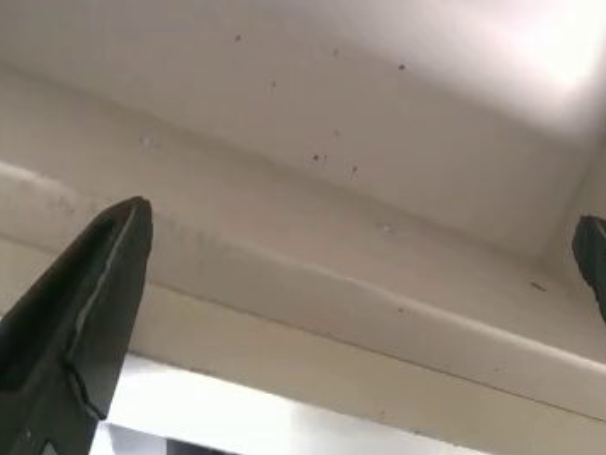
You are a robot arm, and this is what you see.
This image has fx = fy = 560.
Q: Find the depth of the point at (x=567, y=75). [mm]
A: Depth: 268 mm.
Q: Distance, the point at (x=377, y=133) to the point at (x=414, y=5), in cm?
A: Best guess: 6.0 cm.
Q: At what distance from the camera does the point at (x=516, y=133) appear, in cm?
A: It's 27.6 cm away.
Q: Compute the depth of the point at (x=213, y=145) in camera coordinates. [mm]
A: 253 mm, roughly.
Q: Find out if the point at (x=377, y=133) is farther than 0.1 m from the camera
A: yes
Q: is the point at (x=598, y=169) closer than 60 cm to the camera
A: yes
